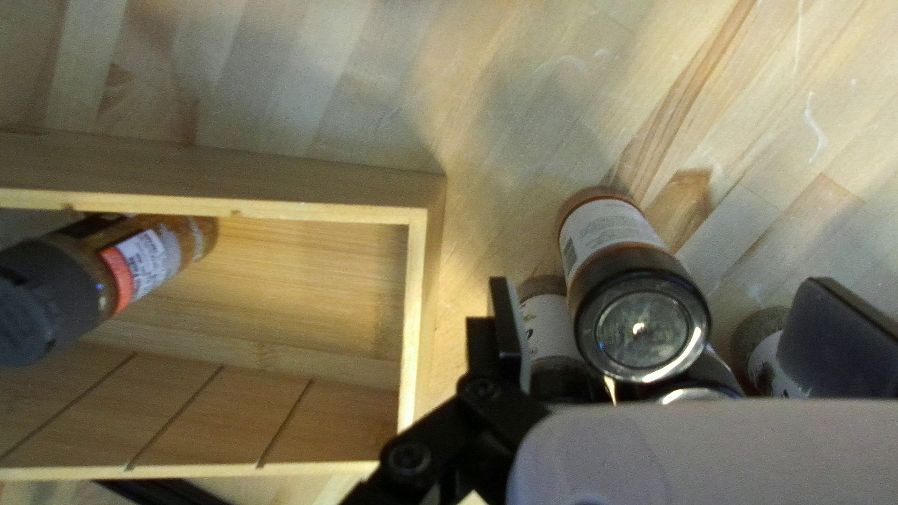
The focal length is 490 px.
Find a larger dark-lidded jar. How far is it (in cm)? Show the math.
Pixel: (637, 306)
Endpoints: (573, 320), (671, 254)
Span in pixels = √((671 - 573)² + (320 - 254)²) = 118 px
Real span ≈ 4.1 cm
Distance from the camera = focal length · real span / span in pixels = 490 · 4.1 / 118 = 17.0 cm
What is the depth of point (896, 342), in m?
0.11
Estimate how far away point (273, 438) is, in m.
0.27
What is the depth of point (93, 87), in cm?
26.9
